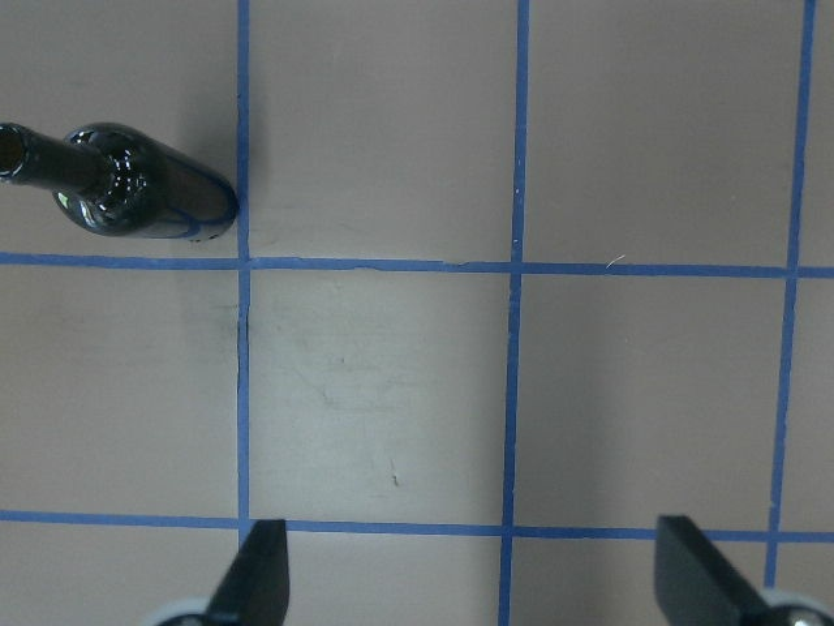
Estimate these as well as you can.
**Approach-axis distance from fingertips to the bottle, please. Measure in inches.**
8.5

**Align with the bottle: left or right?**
left

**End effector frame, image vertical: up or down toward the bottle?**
up

